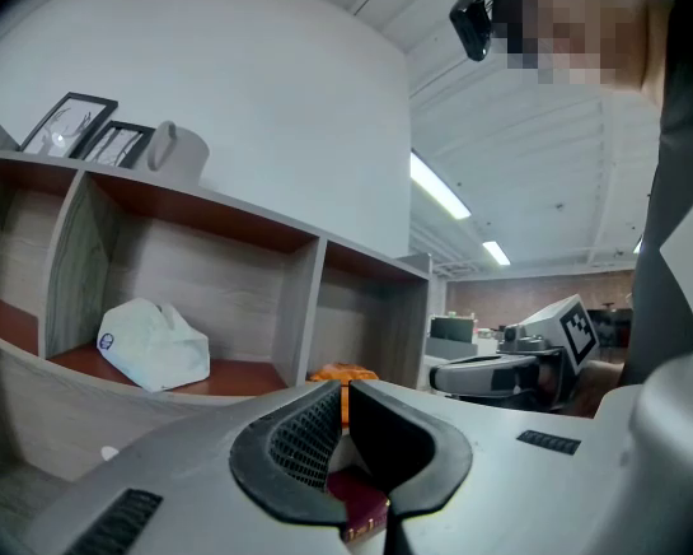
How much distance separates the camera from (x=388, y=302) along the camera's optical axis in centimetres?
46.1

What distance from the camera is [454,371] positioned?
15.2 cm

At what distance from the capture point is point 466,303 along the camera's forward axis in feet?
14.157

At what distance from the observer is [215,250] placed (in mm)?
279

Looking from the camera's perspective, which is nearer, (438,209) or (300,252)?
(300,252)

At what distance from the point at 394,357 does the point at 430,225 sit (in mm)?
3163

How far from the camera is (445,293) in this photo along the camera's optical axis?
4.983 meters

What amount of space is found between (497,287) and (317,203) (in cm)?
491.9

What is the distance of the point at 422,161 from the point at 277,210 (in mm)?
1559

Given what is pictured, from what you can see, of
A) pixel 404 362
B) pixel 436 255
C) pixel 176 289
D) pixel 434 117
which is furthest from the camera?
pixel 436 255

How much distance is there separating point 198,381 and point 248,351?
121 mm

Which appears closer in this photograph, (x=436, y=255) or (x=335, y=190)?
(x=335, y=190)

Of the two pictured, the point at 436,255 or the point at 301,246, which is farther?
the point at 436,255

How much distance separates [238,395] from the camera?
0.173m

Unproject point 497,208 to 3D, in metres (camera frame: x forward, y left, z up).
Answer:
(2.268, -2.134, 0.997)

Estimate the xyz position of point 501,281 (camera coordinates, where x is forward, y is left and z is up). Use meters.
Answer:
(3.747, -3.542, -0.066)

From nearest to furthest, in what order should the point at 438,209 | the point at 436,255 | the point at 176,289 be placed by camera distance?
the point at 176,289, the point at 438,209, the point at 436,255

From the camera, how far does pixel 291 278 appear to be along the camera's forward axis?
0.303 m

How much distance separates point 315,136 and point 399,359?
0.550 metres

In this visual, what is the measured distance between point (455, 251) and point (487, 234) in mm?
800

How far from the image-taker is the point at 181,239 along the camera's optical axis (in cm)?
24.7

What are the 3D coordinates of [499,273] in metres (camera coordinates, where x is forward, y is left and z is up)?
(3.775, -3.484, 0.135)

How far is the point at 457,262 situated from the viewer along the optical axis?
13.006 feet
